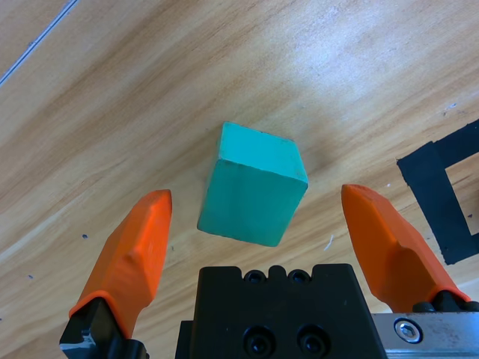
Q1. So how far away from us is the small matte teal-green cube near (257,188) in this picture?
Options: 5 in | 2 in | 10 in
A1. 5 in

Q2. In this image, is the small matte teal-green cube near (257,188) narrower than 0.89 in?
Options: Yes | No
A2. No

